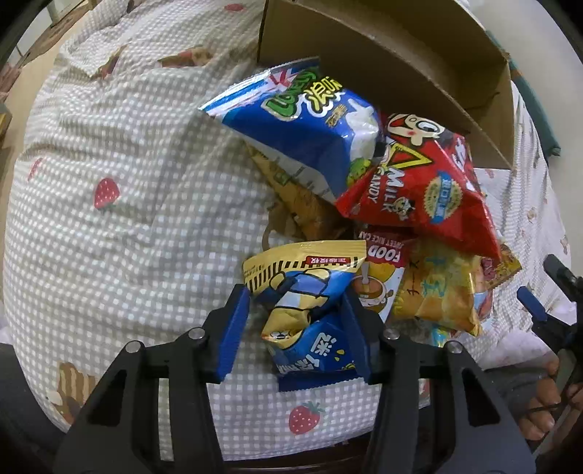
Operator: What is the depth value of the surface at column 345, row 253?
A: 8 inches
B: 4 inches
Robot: B
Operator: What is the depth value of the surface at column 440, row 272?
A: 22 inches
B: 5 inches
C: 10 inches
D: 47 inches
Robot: B
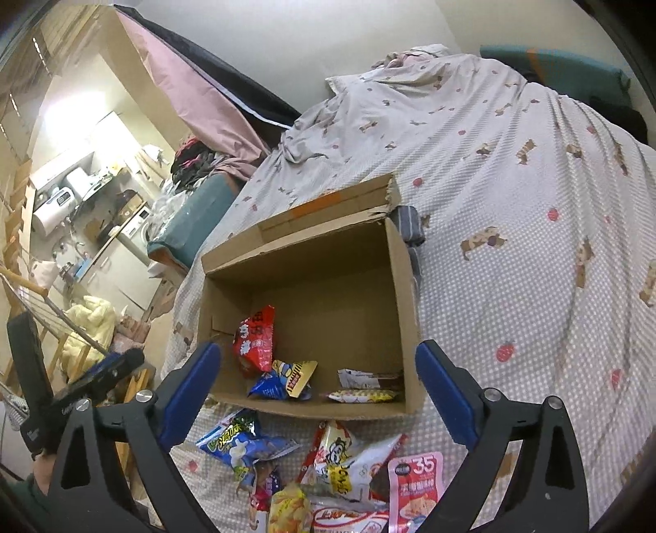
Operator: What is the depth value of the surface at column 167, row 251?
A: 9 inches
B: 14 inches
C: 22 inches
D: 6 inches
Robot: C
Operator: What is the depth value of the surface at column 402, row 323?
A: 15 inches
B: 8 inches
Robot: B
